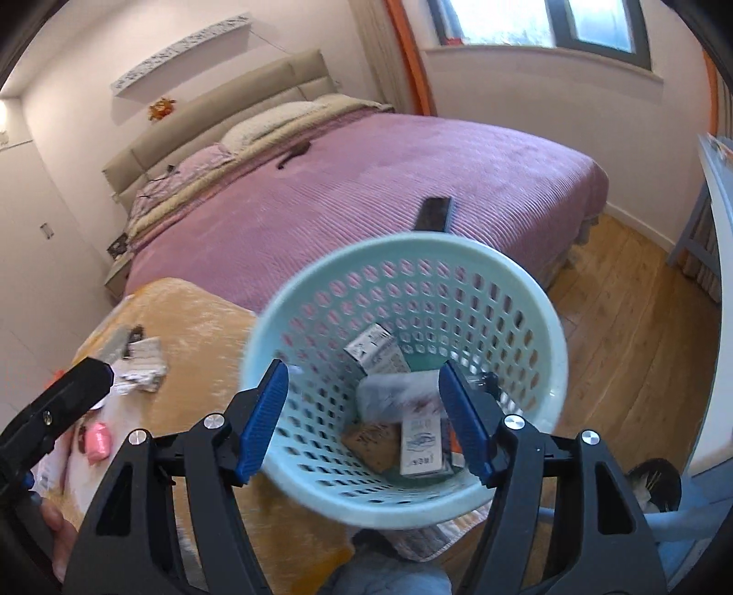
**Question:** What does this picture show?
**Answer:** A gripper with blue-tipped fingers is open in front of a light blue basket of small items in a bedroom, with a pink-covered bed behind it.

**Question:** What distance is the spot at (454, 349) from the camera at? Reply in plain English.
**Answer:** By my estimate, the spot at (454, 349) is 38.0cm from the camera.

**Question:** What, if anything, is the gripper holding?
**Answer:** Nothing, its jaws look open

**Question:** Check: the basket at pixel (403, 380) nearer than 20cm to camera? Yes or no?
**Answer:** no

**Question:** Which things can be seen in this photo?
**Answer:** There is a bed, a pillow, a window, a basket with small boxes in it, a wooden floor and a black gripper with blue tips.

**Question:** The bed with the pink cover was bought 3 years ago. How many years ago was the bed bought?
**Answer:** The bed was bought 3 years ago.

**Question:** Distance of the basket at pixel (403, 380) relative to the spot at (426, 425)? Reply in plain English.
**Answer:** Straight-line distance, the spot at (426, 425) to the basket at pixel (403, 380): 6.6cm.

